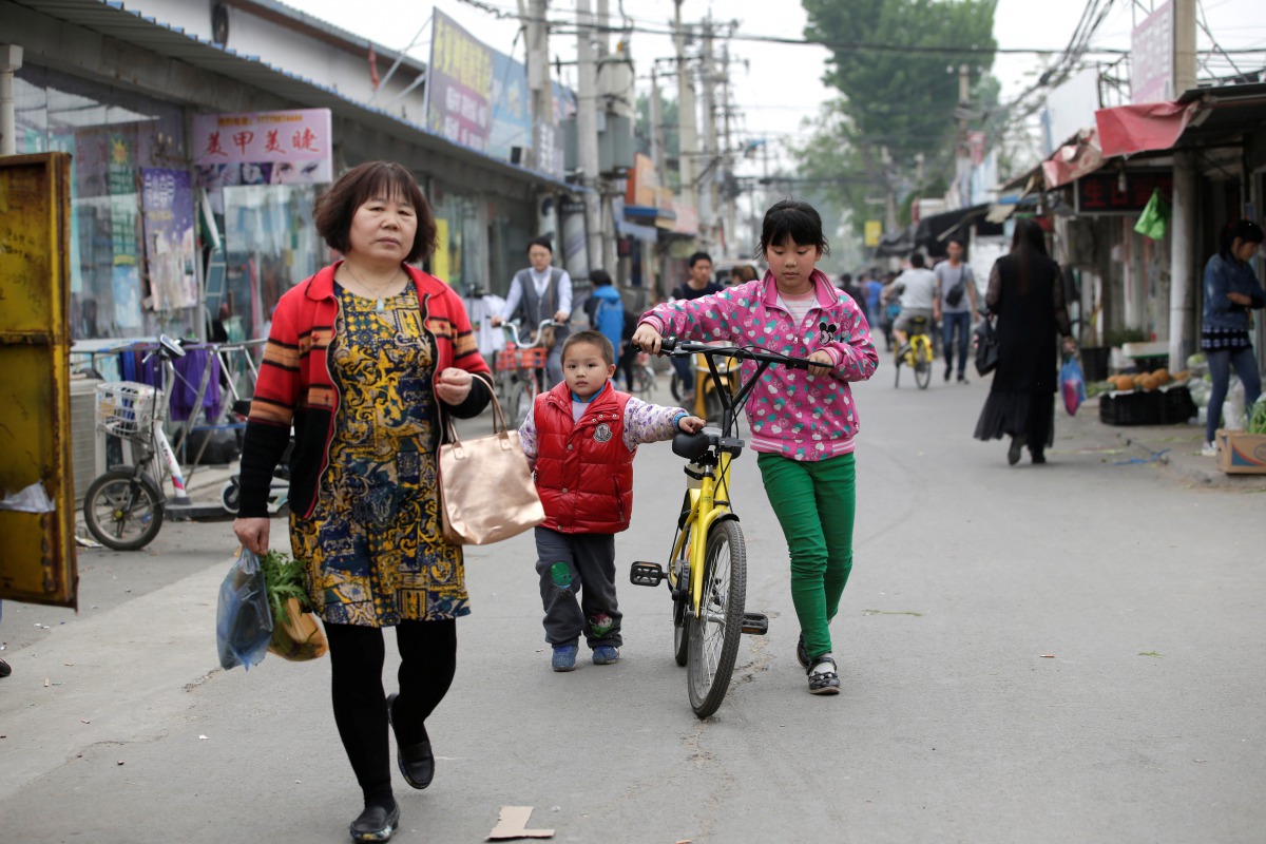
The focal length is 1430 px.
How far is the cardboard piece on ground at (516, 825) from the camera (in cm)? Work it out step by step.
Edge pixels: (486, 837), (554, 835)
True span ≈ 18.8 cm
Apparent span = √((554 − 486)² + (837 − 835)²) = 68 px
Distance from the camera = focal length × true span / apparent span = 1430 × 18.8 / 68 = 395.4 cm
